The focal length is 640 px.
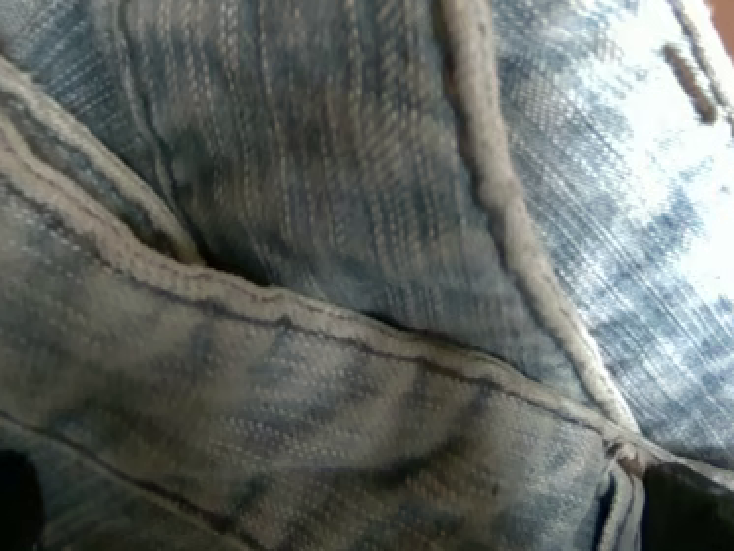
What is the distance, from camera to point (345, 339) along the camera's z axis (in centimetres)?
9.4

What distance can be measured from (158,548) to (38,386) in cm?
3.2

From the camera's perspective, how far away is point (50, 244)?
0.092m

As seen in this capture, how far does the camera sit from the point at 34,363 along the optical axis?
0.097 metres

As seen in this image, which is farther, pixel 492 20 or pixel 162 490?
pixel 162 490

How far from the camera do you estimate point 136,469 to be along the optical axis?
0.333ft

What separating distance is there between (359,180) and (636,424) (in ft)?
0.187

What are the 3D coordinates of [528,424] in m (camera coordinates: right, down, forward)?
(0.024, 0.022, 0.096)

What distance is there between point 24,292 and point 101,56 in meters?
0.037

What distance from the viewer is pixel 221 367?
0.095 metres

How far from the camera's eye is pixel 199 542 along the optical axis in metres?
0.102

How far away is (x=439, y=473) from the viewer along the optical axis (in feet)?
0.323

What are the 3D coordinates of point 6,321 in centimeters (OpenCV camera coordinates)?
(-5.5, 0.7, 9.5)

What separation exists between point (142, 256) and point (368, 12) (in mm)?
47

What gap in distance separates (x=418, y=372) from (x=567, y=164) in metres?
0.036

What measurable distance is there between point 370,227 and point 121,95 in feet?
0.140

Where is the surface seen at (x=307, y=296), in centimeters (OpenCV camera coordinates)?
(-0.9, 0.3, 9.7)

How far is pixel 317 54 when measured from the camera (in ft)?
0.267

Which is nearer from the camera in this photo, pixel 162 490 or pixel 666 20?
pixel 666 20

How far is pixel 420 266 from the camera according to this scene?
0.296 ft
